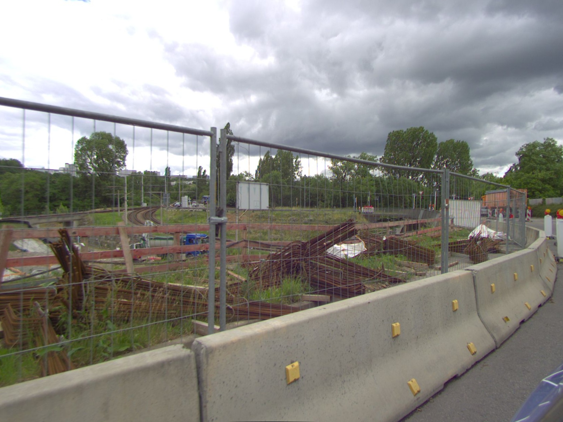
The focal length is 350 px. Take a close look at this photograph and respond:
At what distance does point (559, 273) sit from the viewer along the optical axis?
792cm

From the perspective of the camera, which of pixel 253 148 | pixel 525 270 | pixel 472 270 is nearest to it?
pixel 253 148

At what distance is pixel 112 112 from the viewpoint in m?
1.93

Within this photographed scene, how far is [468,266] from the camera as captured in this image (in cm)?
941

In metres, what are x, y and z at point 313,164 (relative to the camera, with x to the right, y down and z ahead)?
(0.28, -0.39, 3.07)

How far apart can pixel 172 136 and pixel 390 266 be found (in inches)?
284

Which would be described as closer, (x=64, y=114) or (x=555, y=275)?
(x=64, y=114)

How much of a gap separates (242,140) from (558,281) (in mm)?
7840

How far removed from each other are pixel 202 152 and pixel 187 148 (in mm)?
111

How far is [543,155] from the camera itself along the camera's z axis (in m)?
64.5

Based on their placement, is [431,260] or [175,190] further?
[431,260]

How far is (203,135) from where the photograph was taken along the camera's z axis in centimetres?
236

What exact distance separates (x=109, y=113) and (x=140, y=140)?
0.22m

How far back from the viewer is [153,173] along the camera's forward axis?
213 centimetres

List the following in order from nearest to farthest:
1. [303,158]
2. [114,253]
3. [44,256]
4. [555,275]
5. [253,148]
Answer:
1. [253,148]
2. [303,158]
3. [44,256]
4. [555,275]
5. [114,253]

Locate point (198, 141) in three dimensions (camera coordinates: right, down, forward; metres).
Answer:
(-0.58, -0.46, 2.39)

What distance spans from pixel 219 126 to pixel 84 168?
0.90m

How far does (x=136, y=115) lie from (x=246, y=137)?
0.86m

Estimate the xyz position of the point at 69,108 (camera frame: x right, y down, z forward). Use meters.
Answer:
(-1.12, -0.52, 1.81)

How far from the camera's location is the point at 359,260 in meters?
8.87

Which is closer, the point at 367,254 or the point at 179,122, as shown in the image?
the point at 179,122

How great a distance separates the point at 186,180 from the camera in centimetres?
232

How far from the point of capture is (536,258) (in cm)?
615
